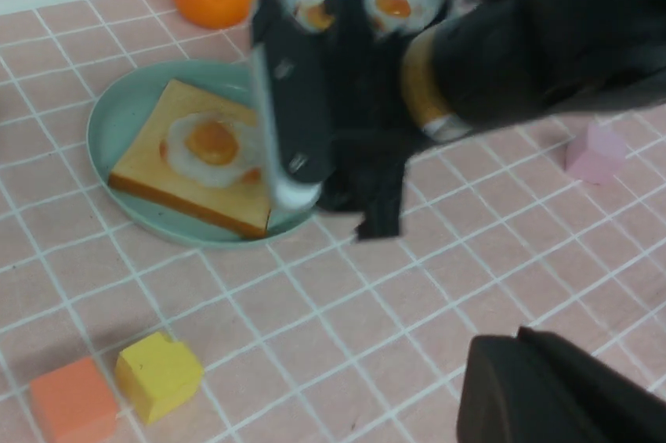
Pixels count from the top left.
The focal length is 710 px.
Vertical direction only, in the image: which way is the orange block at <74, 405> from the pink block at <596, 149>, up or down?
Down
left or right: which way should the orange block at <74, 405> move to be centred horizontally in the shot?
Right
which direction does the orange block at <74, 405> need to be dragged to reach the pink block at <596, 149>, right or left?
Right
